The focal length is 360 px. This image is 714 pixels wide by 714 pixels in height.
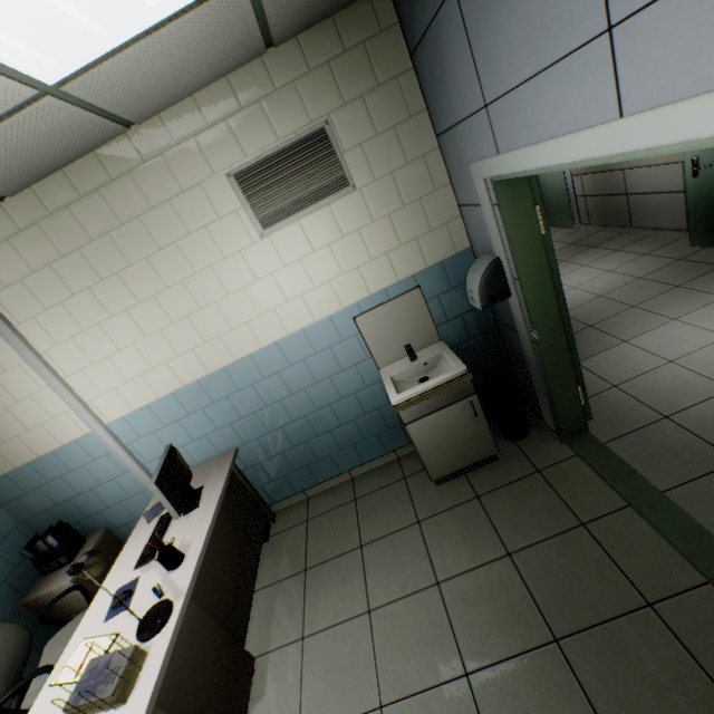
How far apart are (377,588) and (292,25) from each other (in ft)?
11.8

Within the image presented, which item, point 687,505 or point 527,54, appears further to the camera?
point 687,505

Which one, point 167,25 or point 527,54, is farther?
point 167,25

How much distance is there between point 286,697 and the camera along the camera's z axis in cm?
217

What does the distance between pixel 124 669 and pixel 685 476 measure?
3286 mm

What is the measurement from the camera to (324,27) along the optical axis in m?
2.22

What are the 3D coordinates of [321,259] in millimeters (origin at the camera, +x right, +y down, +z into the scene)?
(-271, -751, 2748)

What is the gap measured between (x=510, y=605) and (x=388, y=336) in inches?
77.9

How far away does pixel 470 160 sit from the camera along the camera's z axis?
7.09ft

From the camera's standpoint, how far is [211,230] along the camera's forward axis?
8.52 ft

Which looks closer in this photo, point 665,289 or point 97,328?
point 97,328

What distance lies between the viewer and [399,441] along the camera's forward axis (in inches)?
137

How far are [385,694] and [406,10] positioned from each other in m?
3.88

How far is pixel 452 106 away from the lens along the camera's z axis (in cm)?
207

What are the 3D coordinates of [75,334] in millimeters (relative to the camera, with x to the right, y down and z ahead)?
(-2198, -178, 2785)

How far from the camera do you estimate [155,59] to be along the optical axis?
5.73 feet

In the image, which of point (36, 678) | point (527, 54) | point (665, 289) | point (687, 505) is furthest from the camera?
point (665, 289)

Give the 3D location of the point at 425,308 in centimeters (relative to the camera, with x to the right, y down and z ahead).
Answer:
(57, -40, 297)

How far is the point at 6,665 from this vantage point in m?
2.31

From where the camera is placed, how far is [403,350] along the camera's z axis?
3094 millimetres

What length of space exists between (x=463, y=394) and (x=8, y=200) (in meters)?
3.42

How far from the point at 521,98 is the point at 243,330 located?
2.31 m

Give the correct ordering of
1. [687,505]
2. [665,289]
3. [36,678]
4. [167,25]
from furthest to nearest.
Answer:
[665,289] → [36,678] → [687,505] → [167,25]
